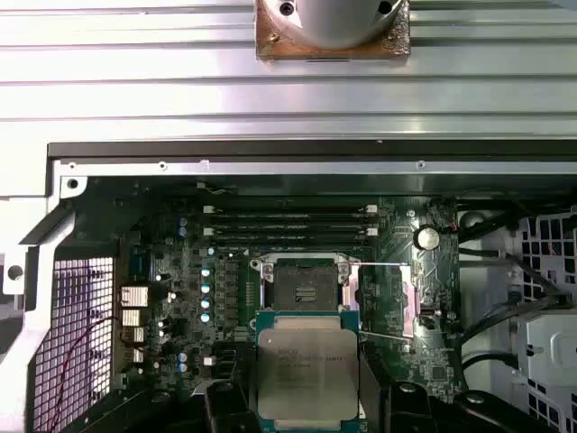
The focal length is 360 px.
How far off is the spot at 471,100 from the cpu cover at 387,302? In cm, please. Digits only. 22.1
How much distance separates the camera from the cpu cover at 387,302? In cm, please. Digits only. 33.0
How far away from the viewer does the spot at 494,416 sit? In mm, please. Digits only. 97
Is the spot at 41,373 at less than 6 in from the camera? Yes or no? No
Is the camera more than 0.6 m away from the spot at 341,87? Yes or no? No
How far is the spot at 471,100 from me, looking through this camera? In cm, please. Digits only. 36.0
